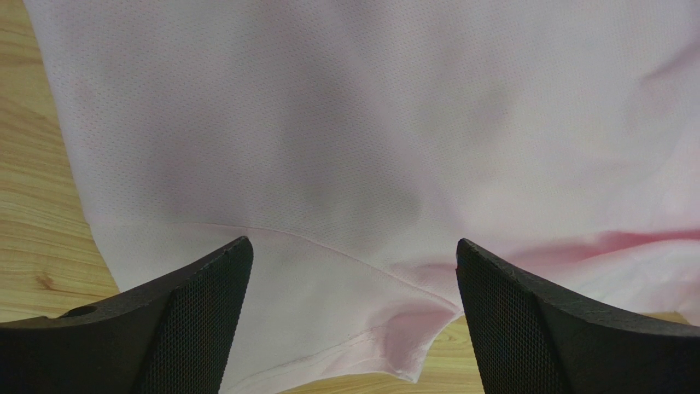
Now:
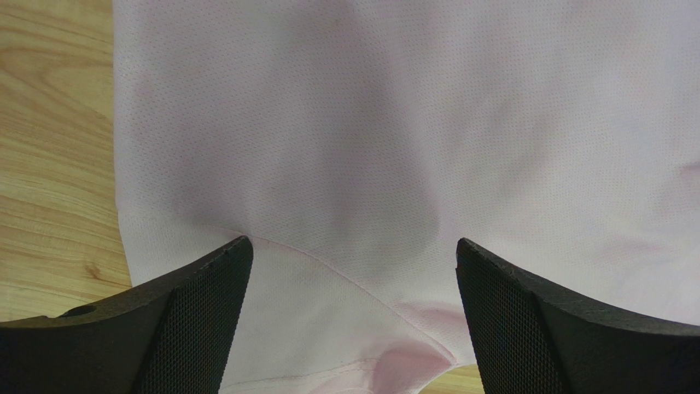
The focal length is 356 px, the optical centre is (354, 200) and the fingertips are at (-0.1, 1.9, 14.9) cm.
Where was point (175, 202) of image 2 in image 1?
[143, 205]
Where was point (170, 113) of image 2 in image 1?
[118, 114]
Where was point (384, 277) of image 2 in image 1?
[370, 245]
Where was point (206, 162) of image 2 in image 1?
[166, 161]
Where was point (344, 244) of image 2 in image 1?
[322, 217]
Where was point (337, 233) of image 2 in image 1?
[313, 209]
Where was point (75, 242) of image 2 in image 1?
[23, 252]
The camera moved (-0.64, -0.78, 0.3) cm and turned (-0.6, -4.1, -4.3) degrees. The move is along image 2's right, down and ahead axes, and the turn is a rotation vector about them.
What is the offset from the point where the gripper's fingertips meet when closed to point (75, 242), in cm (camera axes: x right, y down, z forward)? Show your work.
In image 1: (23, 252)
Lens distortion: small
Without the rotation = (23, 252) rotated by (0.6, 4.1, 4.3) degrees = (65, 223)
Parallax in y = 223 - 242 = -19 px
Pixels from centre = 223 - 200 = 23 px
Depth = (focal length · move down - pixels from centre · move ahead) / parallax = (356 · (-0.78) - 23 · 0.3) / (-19) = (-277.68 - 6.9) / (-19) = -284.58 / (-19) = 15.0 cm
Right of the camera = (x - centre x) · depth / focal length = (75 - 354) · 15.0 / 356 = -11.8 cm
Down from the camera = (y - centre y) · depth / focal length = (242 - 200) · 15.0 / 356 = 1.8 cm
From the fingertips = (right, down, depth) - fingertips = (-11.8, 1.8, 15.0) - (-0.1, 1.9, 14.9) = (-11.7, -0.1, 0.1) cm
Between the fingers? no
